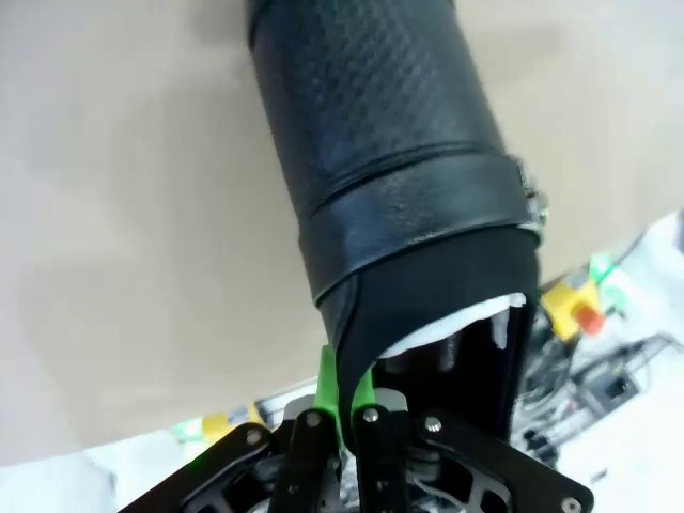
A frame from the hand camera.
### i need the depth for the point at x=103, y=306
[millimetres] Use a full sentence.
The point at x=103, y=306 lies at roughly 219 millimetres from the camera.

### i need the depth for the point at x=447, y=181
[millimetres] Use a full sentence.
The point at x=447, y=181 lies at roughly 97 millimetres from the camera.

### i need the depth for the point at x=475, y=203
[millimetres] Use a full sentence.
The point at x=475, y=203 lies at roughly 97 millimetres from the camera.

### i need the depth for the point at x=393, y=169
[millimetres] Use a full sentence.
The point at x=393, y=169 lies at roughly 99 millimetres from the camera.

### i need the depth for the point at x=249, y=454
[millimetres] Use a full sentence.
The point at x=249, y=454 lies at roughly 93 millimetres from the camera.

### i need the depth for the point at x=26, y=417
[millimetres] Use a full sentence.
The point at x=26, y=417 lies at roughly 249 millimetres from the camera.

